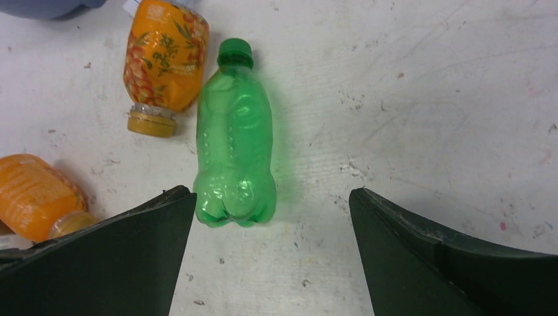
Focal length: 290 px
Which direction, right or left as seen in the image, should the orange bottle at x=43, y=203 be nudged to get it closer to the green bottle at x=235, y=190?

right

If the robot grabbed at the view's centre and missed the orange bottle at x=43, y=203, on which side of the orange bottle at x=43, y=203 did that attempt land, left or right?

right

